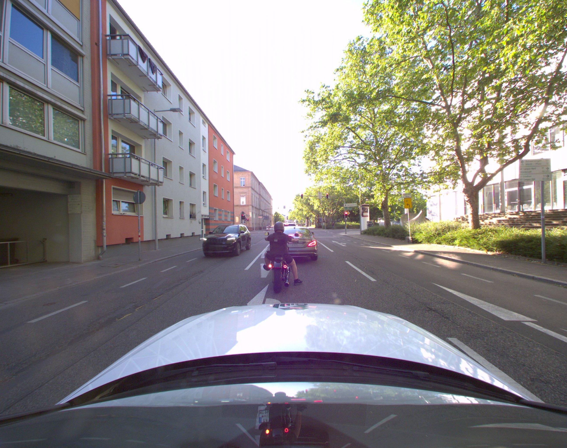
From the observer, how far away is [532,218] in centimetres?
1453

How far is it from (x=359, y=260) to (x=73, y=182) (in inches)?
490

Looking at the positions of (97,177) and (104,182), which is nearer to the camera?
(97,177)

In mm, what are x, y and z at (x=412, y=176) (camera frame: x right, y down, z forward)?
(12248, -4494, 20861)

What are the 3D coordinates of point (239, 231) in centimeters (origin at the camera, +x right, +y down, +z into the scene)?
(-289, 50, 1283)

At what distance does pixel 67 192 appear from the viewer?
887cm

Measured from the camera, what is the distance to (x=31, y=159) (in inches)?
255

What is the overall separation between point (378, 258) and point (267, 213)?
67.6 metres

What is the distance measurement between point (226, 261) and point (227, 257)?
41.3 inches

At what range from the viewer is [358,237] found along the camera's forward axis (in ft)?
70.7

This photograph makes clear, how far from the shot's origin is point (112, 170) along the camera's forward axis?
32.6ft

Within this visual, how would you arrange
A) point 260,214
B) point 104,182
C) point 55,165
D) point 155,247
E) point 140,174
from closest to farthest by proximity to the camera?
point 55,165, point 104,182, point 140,174, point 155,247, point 260,214

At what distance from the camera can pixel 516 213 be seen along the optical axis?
53.4 feet

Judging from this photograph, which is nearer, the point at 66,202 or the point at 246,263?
the point at 246,263

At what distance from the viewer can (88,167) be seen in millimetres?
9261

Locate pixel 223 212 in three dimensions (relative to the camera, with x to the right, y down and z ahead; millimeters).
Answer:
(-8186, -1330, 27179)

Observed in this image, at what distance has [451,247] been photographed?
36.8 feet

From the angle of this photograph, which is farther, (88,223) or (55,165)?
(88,223)

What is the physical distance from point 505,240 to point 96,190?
17.7 meters

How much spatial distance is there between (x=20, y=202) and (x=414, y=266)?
16.2 meters

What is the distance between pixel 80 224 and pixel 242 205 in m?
39.9

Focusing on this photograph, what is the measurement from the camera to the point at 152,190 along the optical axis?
13.1 meters

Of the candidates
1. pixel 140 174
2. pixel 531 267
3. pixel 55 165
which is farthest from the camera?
pixel 140 174
